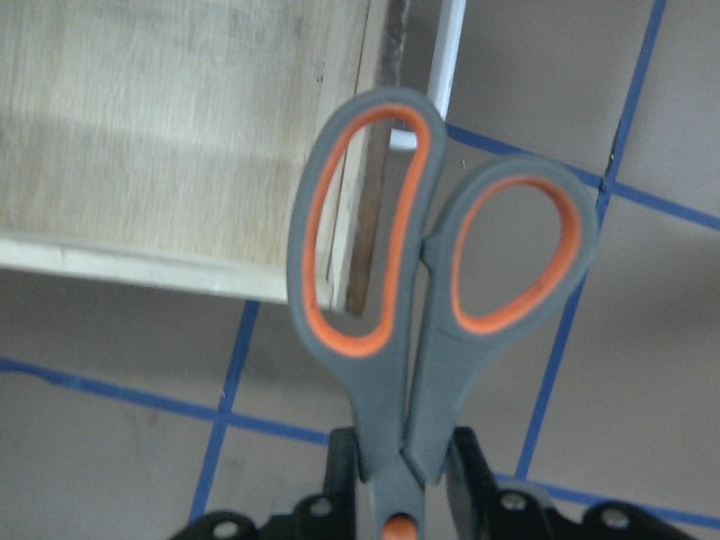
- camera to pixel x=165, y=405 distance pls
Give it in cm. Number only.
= 37.6
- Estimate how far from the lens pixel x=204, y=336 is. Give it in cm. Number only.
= 37.5
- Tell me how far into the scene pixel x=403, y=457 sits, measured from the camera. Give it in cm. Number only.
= 14.5
